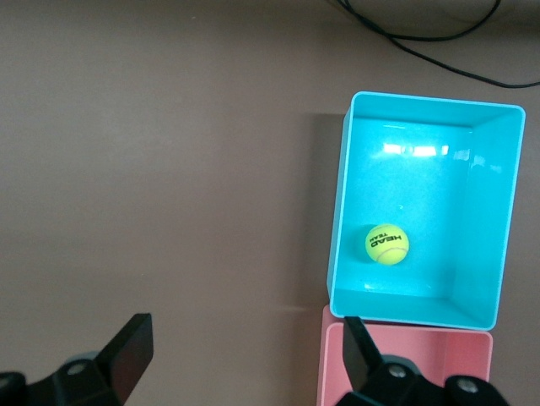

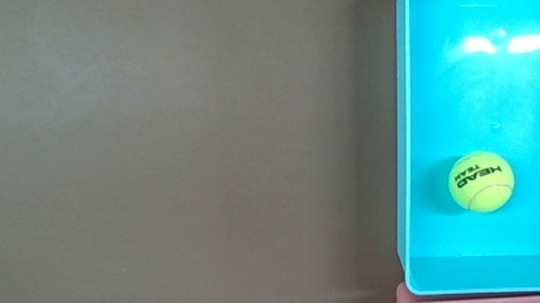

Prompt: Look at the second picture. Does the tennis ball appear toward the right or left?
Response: right

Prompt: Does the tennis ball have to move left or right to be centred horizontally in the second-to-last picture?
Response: left

